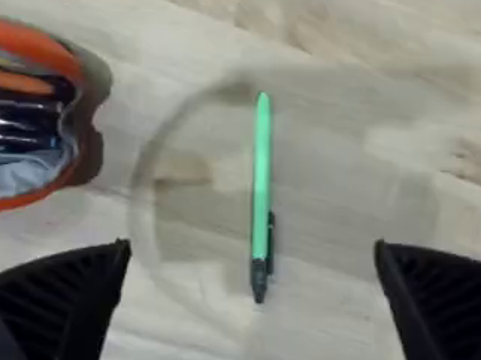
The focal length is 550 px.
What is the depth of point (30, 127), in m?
0.33
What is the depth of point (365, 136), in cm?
37.8
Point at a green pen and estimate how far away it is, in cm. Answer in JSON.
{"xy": [262, 217], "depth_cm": 37.3}
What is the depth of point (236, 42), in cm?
36.2
